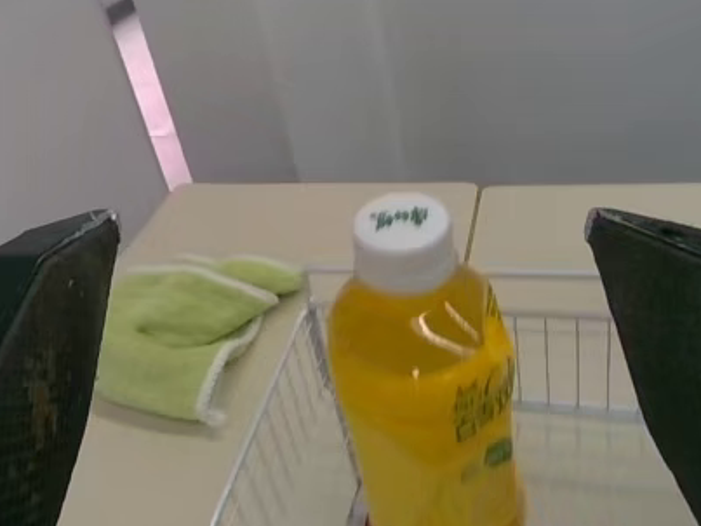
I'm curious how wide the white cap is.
It measures about 2.8 centimetres.

